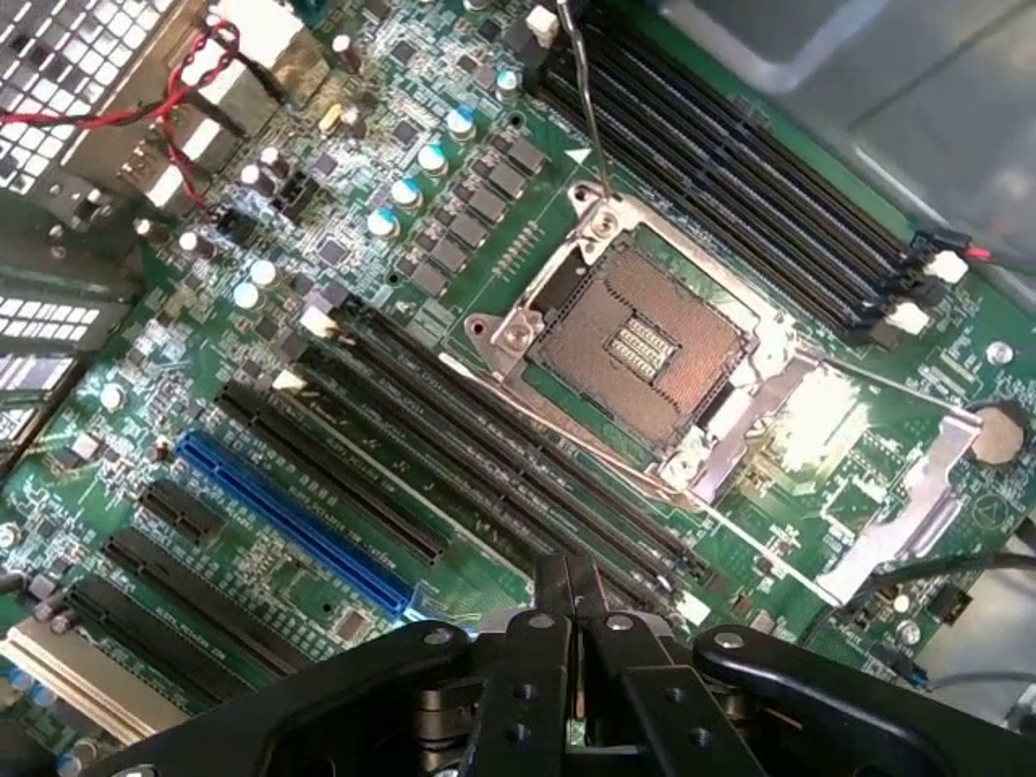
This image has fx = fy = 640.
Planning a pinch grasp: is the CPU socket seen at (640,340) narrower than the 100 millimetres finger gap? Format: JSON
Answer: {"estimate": true}
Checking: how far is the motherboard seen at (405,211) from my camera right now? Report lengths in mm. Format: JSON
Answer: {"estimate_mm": 213}
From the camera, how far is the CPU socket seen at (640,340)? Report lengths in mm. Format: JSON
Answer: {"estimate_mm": 215}
